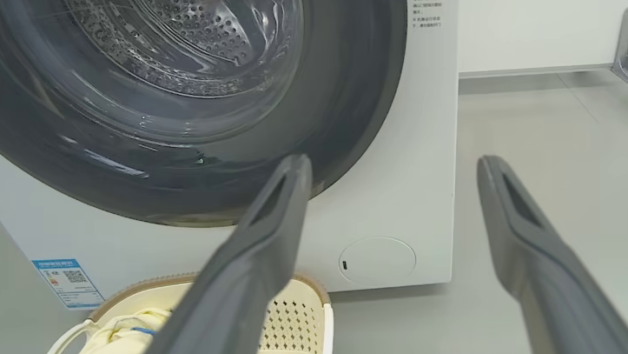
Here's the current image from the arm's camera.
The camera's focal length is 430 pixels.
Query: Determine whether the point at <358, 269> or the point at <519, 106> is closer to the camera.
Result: The point at <358, 269>
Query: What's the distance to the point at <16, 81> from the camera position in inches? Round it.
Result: 18 inches
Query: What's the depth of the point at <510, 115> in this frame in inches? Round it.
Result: 41 inches
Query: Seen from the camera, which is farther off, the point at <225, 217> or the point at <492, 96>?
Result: The point at <492, 96>
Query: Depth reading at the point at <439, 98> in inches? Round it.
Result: 17 inches
